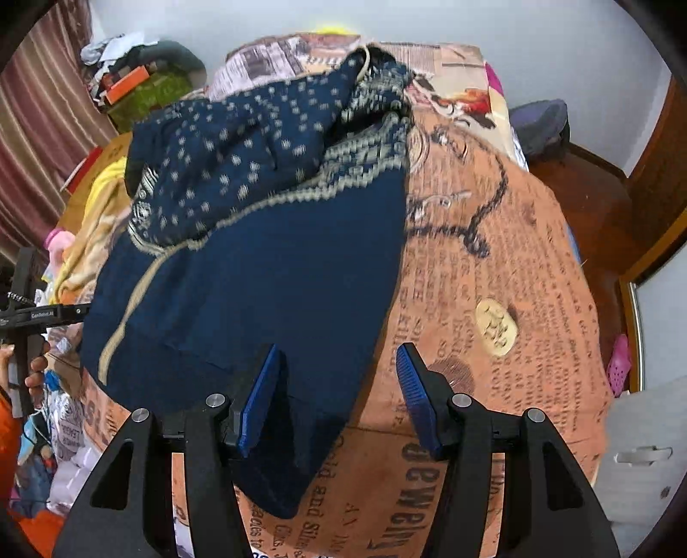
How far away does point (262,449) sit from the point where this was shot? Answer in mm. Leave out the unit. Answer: 103
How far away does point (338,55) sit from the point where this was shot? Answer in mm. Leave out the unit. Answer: 509
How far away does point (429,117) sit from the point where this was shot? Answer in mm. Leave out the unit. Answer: 252
